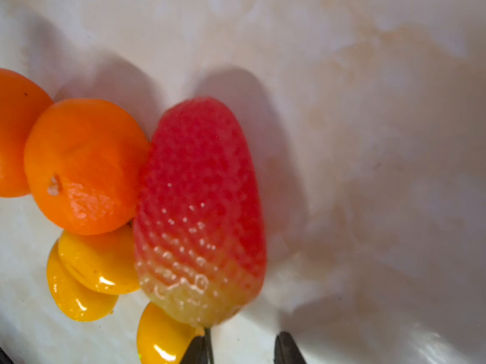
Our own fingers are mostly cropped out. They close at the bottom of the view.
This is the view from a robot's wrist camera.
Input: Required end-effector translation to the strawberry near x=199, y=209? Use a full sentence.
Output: In gripper coordinates, the offset from the fingertips to the strawberry near x=199, y=209 is 0.9 cm left, 5.1 cm up and 0.1 cm back.
